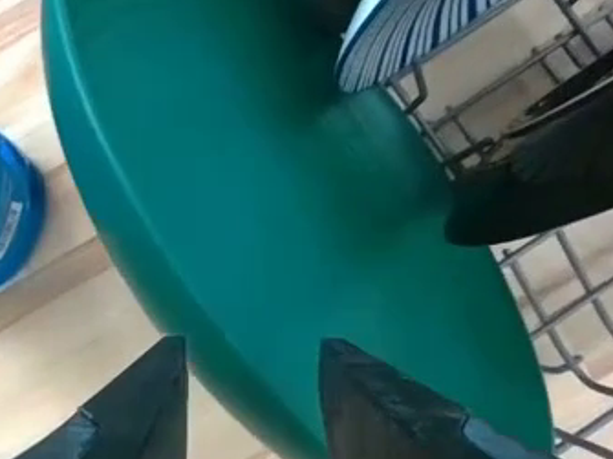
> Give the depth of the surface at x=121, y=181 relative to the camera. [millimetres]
approx. 118mm
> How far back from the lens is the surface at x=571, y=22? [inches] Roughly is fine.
approx. 15in
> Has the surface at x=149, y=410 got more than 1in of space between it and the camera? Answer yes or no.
yes
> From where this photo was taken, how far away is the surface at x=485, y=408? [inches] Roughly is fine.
approx. 9in
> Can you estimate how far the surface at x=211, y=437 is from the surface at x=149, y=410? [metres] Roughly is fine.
approx. 0.30m
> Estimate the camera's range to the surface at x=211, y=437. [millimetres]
approx. 347mm
